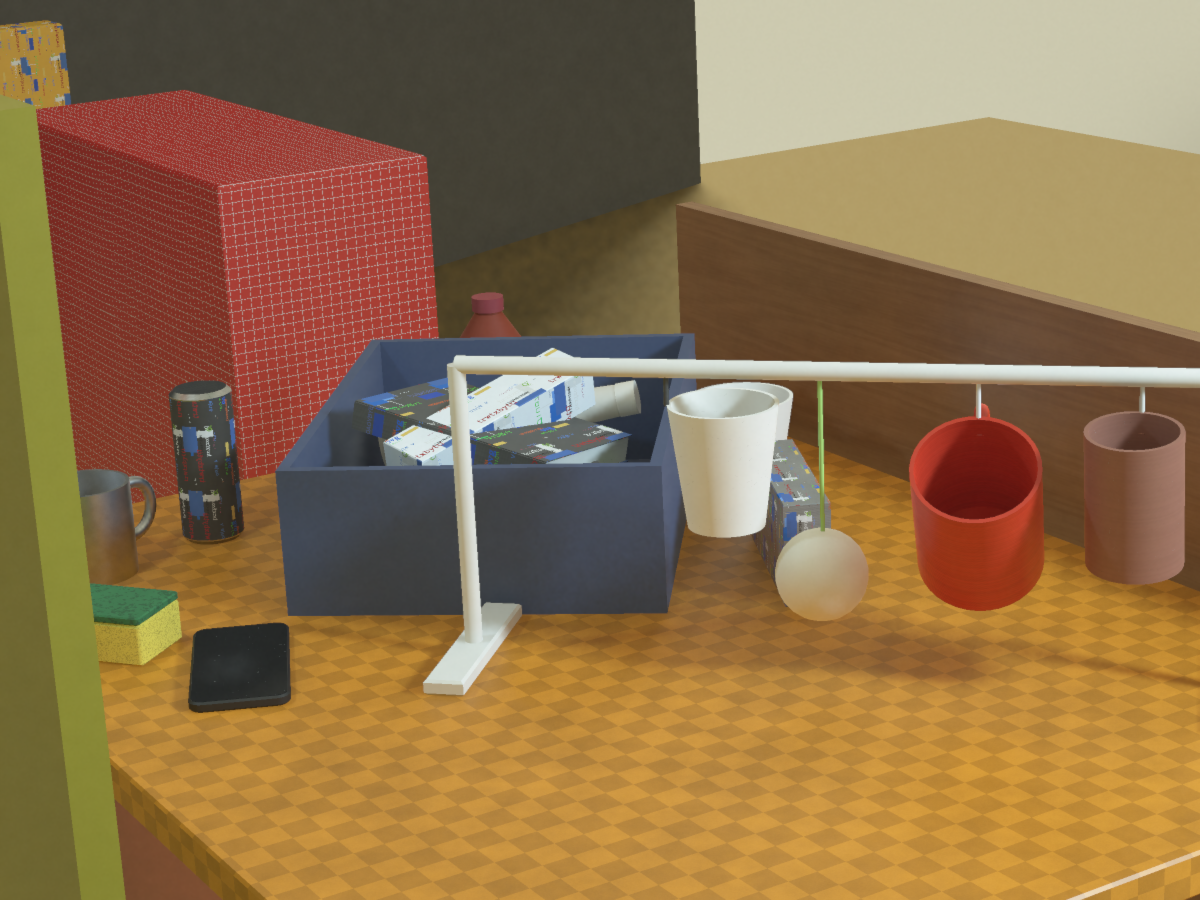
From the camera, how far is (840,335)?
2.293 metres

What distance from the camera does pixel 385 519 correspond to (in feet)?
6.261

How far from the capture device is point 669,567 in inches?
76.13

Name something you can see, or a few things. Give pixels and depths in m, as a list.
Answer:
- cup [724,457]: 1.720 m
- ball [821,574]: 1.727 m

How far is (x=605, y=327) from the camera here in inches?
224.27

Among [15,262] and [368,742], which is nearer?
[15,262]

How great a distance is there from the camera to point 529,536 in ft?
6.235

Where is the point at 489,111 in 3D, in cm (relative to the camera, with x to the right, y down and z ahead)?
(-29.0, -89.0, 647.1)

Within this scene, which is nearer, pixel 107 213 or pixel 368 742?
pixel 368 742

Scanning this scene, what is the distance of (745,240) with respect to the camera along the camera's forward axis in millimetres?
2397

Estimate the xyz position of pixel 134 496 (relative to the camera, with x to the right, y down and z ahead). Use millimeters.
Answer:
(-671, 67, 3548)

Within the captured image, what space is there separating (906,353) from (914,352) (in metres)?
0.012

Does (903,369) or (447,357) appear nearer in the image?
(903,369)

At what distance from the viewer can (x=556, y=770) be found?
1639 millimetres

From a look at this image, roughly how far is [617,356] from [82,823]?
1235 mm

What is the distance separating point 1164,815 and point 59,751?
756 millimetres

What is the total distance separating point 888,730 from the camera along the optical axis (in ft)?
5.500

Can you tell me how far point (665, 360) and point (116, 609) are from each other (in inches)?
18.39
